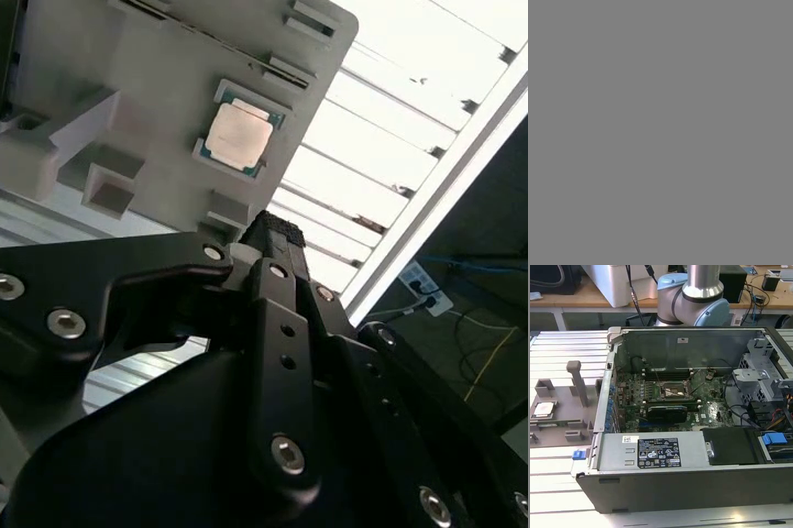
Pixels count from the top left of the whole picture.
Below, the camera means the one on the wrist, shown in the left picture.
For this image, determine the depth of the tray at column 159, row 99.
about 33 centimetres

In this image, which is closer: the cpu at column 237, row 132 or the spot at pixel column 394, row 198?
the cpu at column 237, row 132

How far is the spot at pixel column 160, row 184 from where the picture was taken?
about 36 centimetres

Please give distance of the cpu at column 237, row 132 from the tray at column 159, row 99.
about 7 centimetres

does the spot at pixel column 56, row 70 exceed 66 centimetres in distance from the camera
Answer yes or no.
no

